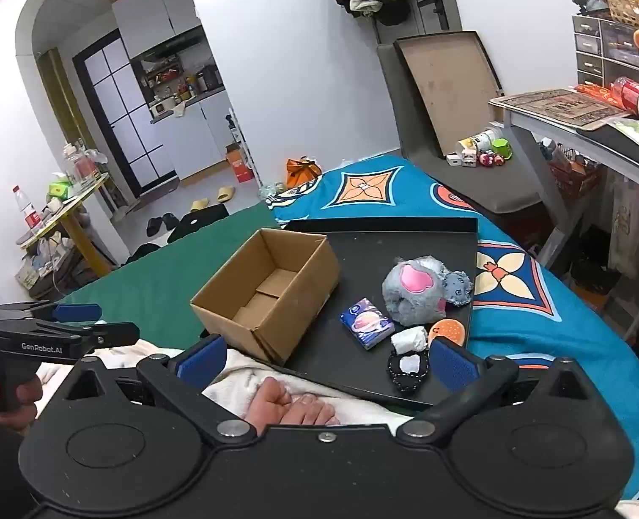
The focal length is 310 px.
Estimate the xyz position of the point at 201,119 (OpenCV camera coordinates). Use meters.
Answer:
(-1.089, -1.283, 2.568)

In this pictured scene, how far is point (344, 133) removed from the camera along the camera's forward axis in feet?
5.899

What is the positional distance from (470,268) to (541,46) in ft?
2.521

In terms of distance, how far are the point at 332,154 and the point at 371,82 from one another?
0.513m

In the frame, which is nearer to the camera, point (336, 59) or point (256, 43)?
point (256, 43)

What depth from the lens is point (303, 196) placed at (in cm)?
86.3

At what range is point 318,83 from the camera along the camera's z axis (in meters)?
1.602

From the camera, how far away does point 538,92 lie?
44.1cm

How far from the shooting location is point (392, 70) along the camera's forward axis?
841 mm

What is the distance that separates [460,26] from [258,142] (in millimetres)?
1249

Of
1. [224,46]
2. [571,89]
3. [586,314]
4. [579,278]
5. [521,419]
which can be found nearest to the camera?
[521,419]

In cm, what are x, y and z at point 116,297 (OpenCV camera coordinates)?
(-59.4, 10.9, 78.3)

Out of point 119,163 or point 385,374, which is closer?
point 385,374

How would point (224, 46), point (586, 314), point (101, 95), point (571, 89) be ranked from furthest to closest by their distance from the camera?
point (101, 95)
point (224, 46)
point (571, 89)
point (586, 314)

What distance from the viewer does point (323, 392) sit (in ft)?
1.269

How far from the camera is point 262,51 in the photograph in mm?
1427

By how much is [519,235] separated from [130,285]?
111.7 cm

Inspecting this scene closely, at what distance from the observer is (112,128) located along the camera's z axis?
2.729 m

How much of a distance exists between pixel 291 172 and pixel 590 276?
1518 mm

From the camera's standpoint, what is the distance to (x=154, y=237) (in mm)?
2152

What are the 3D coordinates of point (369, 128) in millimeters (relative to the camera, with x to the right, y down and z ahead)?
(305, -810, 1823)

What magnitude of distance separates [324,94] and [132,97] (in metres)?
2.395

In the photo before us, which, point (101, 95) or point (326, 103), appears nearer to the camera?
point (326, 103)
